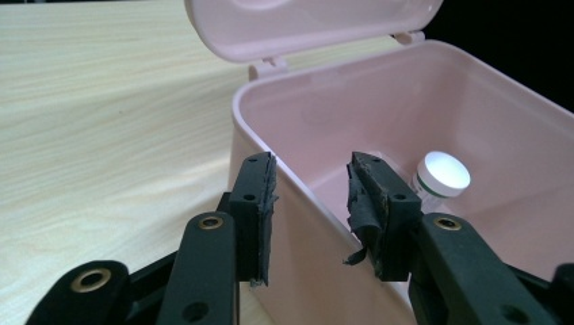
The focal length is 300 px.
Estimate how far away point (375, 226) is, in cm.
7.7
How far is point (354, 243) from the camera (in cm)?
8.7
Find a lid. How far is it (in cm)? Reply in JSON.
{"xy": [249, 30], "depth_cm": 15.8}
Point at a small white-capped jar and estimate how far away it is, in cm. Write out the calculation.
Position in the image: (442, 178)
Endpoints: (418, 163), (451, 197)
Size in the image = √((451 - 418)² + (197 - 163)²) = 47 px
Actual size ≈ 3.8 cm
Distance from the camera = focal length × actual size / size in the image = 300 × 3.8 / 47 = 24.3 cm
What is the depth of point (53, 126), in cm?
25.2
